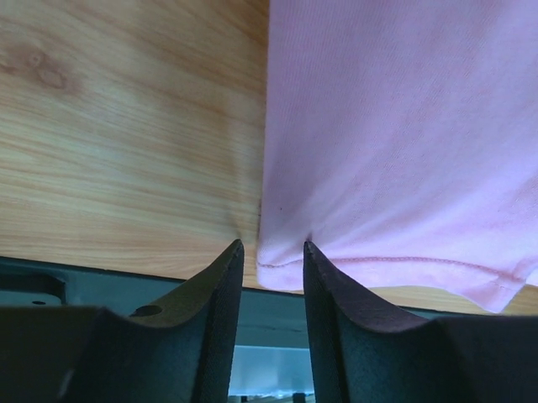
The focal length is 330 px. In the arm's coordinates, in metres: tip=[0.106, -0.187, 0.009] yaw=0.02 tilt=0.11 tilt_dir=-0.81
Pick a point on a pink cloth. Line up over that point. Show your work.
Pink cloth: at (400, 163)
Where the gripper would land: (272, 248)
Error right in the image ≈ 0.043 m
Error up in the image ≈ 0.054 m
Image right, in the arm's axes = (cos(yaw), sin(yaw)) = (cos(0.02), sin(0.02)) = (1.000, 0.020)
Image up, in the arm's axes = (-sin(yaw), cos(yaw)) = (-0.020, 1.000)
Move = error right × image right + error up × image up = 0.043 × (1.000, 0.020) + 0.054 × (-0.020, 1.000) = (0.042, 0.055) m
Target = tip + move = (0.106, -0.187) + (0.042, 0.055) = (0.148, -0.132) m
Length of the move = √(0.042² + 0.055²) = 0.069 m
Already lined up (within 0.02 m)? 0.069 ≥ 0.02, so no
